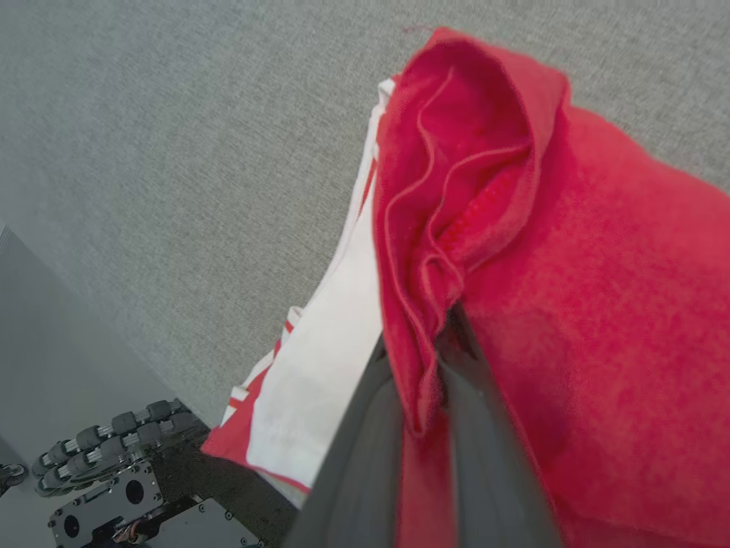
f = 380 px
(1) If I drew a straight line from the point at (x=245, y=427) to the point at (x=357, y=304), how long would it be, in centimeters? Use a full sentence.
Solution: The point at (x=245, y=427) and the point at (x=357, y=304) are 6.6 cm apart.
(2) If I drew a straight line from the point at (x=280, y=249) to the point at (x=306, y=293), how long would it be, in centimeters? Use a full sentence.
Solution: The point at (x=280, y=249) and the point at (x=306, y=293) are 2.2 cm apart.
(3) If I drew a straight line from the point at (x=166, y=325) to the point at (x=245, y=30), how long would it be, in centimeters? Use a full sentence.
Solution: The point at (x=166, y=325) and the point at (x=245, y=30) are 14.2 cm apart.
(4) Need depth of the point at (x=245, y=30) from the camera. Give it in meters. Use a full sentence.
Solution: The z-distance from the camera to the point at (x=245, y=30) is 0.175 m.
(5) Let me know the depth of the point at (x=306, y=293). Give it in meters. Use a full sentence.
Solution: The estimated depth of the point at (x=306, y=293) from the camera is 0.155 m.
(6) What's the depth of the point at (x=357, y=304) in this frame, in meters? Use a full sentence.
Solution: The estimated depth of the point at (x=357, y=304) from the camera is 0.131 m.
